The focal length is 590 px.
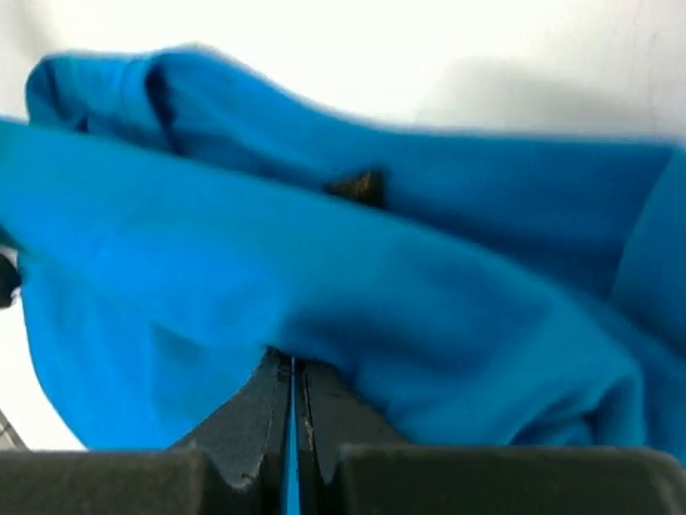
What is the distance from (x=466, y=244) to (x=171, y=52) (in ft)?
0.366

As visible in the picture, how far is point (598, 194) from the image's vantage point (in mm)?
112

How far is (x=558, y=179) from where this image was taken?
0.116 metres

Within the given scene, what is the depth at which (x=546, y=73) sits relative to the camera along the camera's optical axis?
11.3 cm

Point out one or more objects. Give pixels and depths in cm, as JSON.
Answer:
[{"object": "t-shirt", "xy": [335, 270], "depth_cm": 12.5}]

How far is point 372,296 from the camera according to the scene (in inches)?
4.78

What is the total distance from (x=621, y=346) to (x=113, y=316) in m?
0.163

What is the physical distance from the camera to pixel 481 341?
0.379 feet

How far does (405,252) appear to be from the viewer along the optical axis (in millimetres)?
123

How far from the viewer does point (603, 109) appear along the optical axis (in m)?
0.109

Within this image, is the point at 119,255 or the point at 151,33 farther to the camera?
the point at 151,33

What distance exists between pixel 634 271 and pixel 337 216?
0.198 ft

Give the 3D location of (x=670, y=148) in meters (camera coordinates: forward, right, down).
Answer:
(0.103, 0.055, -0.019)

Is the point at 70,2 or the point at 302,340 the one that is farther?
the point at 70,2

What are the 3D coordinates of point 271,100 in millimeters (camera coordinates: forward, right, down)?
(159, -20, -43)

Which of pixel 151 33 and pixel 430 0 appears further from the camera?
pixel 151 33

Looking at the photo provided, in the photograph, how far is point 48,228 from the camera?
0.578 feet

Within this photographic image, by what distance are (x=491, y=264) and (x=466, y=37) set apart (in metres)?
0.046
